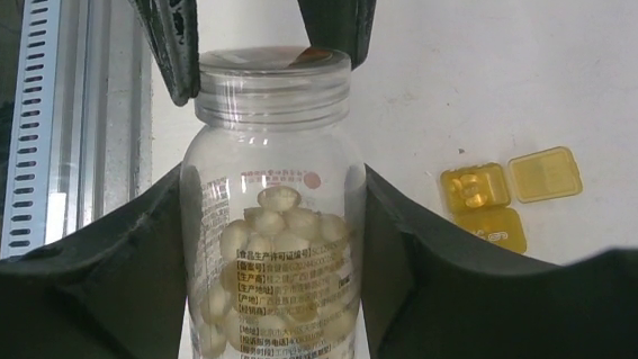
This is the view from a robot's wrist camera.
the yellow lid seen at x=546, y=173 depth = 0.258 m
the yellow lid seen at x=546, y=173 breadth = 0.038 m
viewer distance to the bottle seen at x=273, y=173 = 0.101 m
